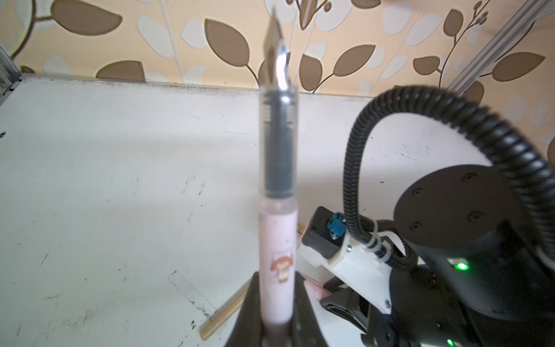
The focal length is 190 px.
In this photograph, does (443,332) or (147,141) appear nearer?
(443,332)

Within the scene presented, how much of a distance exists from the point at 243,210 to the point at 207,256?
81 mm

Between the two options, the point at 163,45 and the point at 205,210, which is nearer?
the point at 205,210

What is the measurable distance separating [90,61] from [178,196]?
36.8 cm

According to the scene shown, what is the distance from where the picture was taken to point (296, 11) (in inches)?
16.43

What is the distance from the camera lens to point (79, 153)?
308 mm

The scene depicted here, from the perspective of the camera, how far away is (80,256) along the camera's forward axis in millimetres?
234

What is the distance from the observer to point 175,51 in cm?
42.6

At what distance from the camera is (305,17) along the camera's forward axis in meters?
0.43

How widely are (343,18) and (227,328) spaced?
0.59 meters

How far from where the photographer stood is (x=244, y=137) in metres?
0.40

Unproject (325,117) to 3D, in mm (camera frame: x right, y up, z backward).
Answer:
(123, 132, -493)

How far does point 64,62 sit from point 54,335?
47.4 centimetres

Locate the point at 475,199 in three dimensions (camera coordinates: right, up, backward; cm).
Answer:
(9.5, -1.2, -9.3)

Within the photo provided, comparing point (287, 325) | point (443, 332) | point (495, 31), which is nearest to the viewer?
point (287, 325)

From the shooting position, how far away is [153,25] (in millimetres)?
385

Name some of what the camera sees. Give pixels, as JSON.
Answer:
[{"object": "pale pink pen", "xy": [278, 240]}]

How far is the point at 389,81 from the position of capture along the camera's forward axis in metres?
0.61
